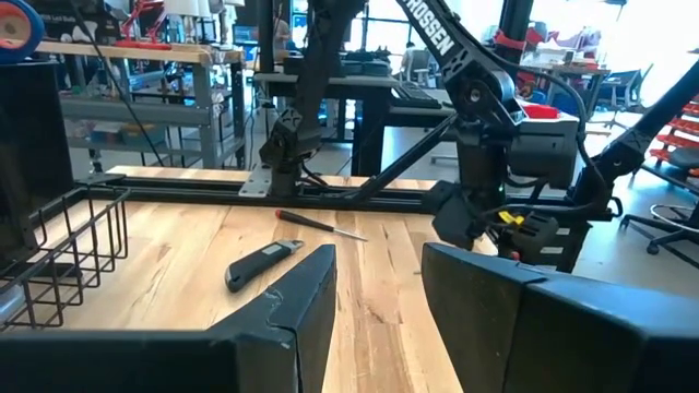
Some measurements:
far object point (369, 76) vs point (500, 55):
point (369, 76)
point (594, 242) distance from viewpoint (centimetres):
223.5
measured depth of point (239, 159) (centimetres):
259.0
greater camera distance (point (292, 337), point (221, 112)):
point (221, 112)
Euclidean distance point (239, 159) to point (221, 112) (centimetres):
48.9
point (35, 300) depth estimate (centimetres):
38.7
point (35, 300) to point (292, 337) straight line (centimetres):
48.2
